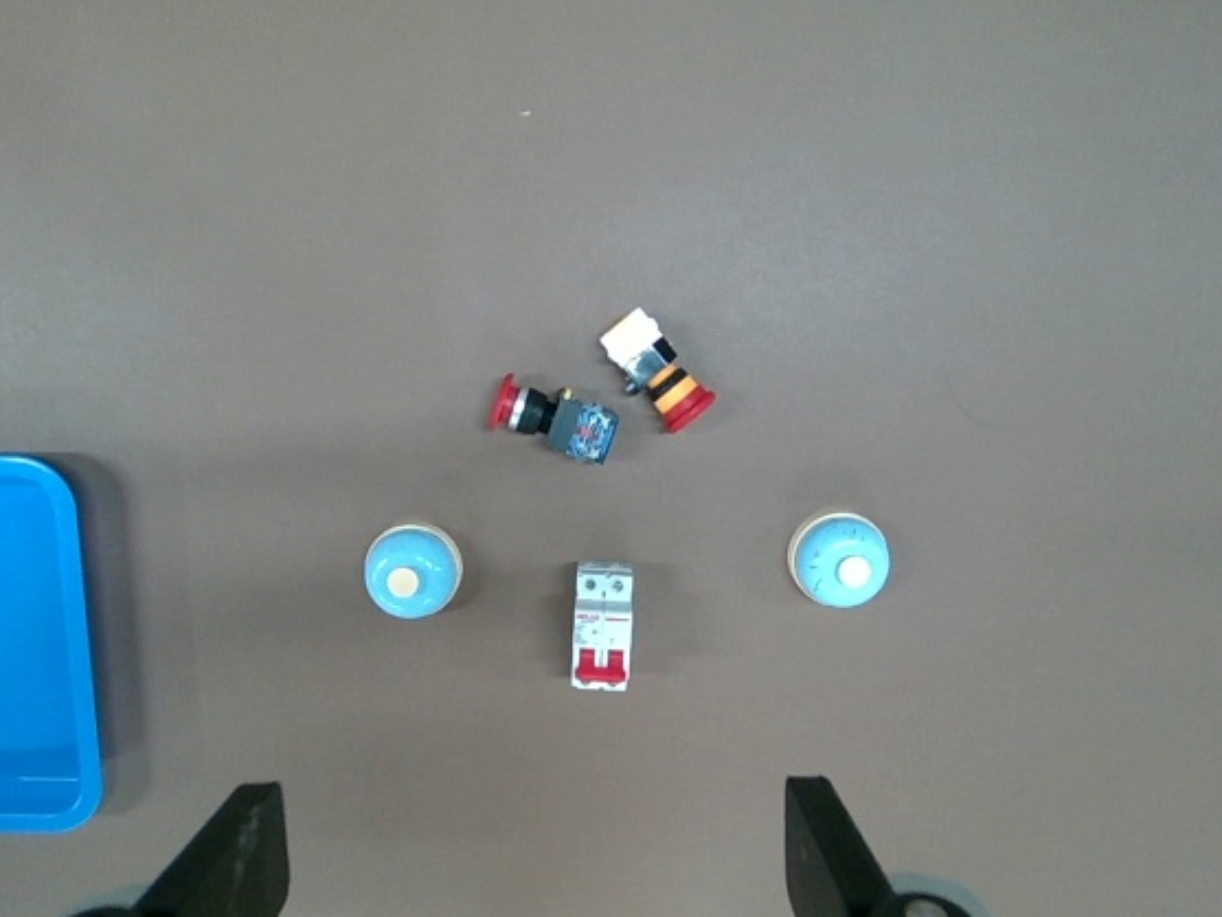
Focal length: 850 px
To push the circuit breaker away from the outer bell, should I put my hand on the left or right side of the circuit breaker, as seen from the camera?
right
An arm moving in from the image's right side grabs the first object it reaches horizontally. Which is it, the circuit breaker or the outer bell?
the outer bell
